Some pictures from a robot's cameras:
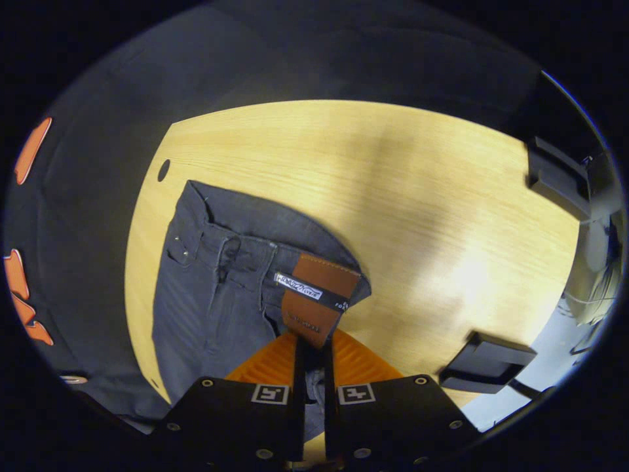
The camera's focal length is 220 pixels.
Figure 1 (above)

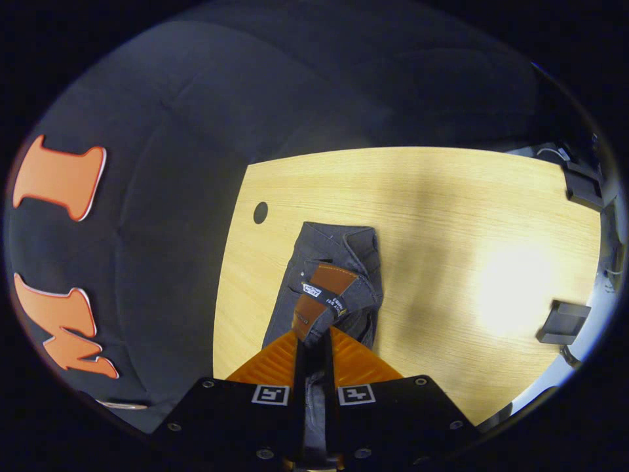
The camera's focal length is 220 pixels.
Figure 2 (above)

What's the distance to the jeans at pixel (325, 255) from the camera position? 30 centimetres
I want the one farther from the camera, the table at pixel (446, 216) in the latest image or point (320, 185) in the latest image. Point (320, 185) in the latest image
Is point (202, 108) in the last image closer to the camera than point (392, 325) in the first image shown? No
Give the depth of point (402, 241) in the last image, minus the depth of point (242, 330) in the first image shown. 8 centimetres
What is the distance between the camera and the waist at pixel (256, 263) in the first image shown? 18 centimetres
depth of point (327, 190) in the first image 19 centimetres
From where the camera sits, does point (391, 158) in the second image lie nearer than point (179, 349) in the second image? Yes
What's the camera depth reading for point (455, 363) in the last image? 17 centimetres
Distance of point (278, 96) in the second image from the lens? 46 centimetres
